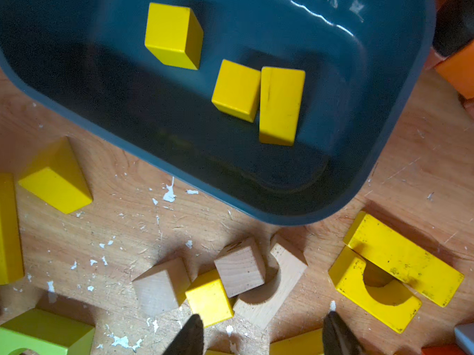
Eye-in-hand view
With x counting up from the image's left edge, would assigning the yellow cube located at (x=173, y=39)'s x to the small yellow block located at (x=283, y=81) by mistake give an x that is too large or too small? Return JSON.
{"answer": "too small"}
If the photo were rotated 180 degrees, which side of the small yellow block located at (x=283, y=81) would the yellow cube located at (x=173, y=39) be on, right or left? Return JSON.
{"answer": "right"}
